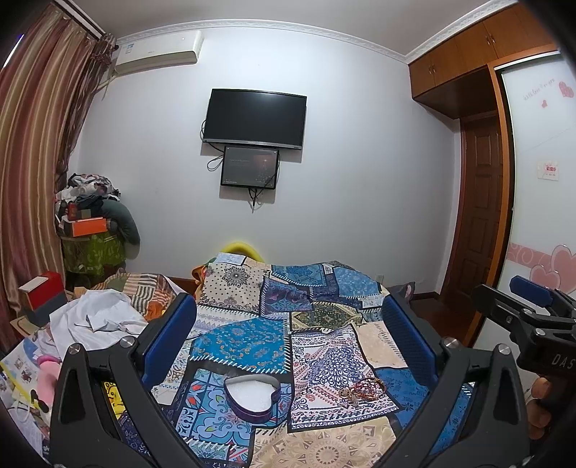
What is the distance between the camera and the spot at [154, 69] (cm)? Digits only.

127.6

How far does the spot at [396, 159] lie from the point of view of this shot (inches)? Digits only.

67.3

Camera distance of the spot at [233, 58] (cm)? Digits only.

137.3

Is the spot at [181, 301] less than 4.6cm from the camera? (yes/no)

No

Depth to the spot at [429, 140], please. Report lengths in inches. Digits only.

67.7

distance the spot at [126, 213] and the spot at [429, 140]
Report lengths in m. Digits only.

2.733

